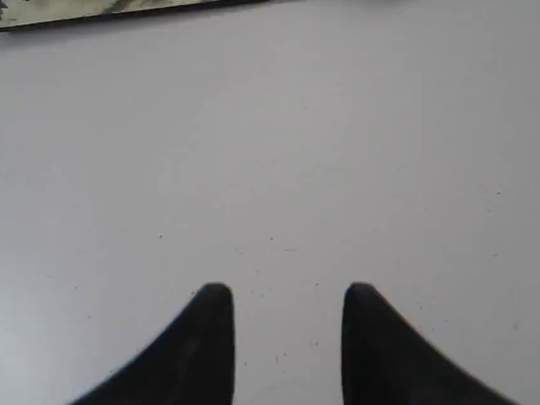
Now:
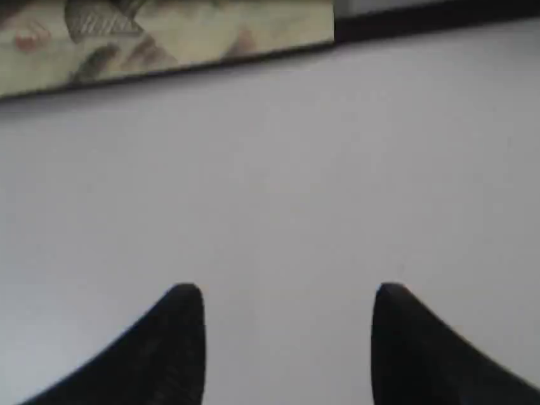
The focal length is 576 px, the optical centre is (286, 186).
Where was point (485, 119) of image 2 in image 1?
[350, 33]
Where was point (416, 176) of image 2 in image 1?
[312, 61]
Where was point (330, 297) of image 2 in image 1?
[261, 121]
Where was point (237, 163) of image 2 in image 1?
[207, 56]
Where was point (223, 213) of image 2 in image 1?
[198, 81]
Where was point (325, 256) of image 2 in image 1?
[258, 101]
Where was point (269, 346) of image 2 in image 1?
[223, 146]
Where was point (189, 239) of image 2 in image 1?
[176, 94]
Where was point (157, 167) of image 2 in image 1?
[157, 59]
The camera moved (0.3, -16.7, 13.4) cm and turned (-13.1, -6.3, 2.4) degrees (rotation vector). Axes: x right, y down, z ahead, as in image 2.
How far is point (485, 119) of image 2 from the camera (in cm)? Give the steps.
Same point in image 1: (350, 33)
Lens distortion: small
With the camera's turn undone = (350, 33) rotated by (13.1, 6.3, -2.4) degrees = (415, -129)
Shift in y = -129 − 119 = -248 px
Pixels from centre = -129 − 186 = -315 px
Depth = (focal length × move down − pixels from centre × move ahead) / shift = (576 × (-16.7) − (-315) × 13.4) / (-248) = (-9619.2 − (-4221)) / (-248) = -5398.2 / (-248) = 21.8 cm
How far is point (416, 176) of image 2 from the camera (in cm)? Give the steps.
Same point in image 1: (312, 61)
Lens distortion: small
With the camera's turn undone = (312, 61) rotated by (13.1, 6.3, -2.4) degrees = (372, -92)
Shift in y = -92 − 176 = -268 px
Pixels from centre = -92 − 186 = -278 px
Depth = (focal length × move down − pixels from centre × move ahead) / shift = (576 × (-16.7) − (-278) × 13.4) / (-268) = (-9619.2 − (-3725.2)) / (-268) = -5894 / (-268) = 22.0 cm
